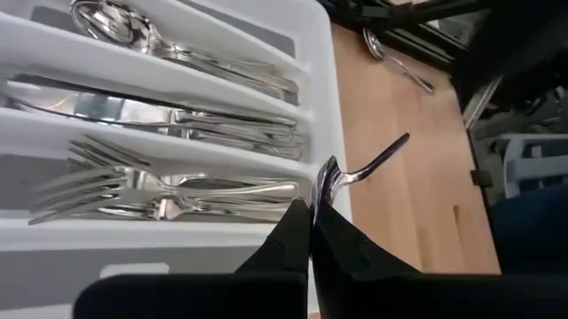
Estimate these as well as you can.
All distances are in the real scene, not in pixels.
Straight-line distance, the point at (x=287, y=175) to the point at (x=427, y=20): 32.8 cm.
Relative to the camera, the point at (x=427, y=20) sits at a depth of 41.1 cm.
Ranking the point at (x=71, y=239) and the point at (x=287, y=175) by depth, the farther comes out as the point at (x=287, y=175).
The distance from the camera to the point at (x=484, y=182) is 47.4 cm.
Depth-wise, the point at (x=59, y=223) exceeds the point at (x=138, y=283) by 11.9 cm.
